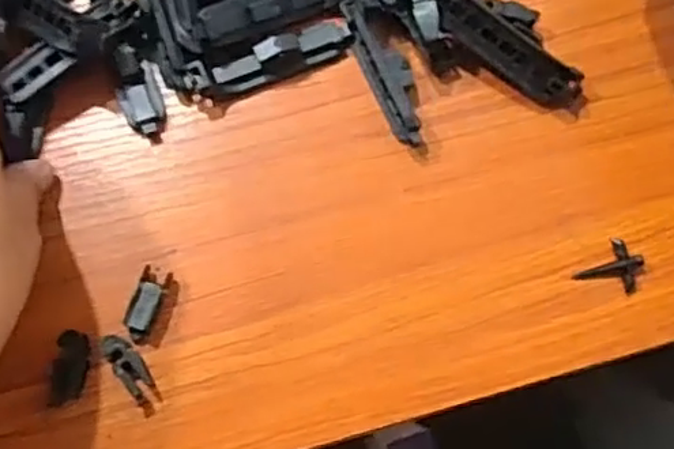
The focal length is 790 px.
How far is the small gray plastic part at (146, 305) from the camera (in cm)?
32.3
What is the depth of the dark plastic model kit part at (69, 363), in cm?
31.4
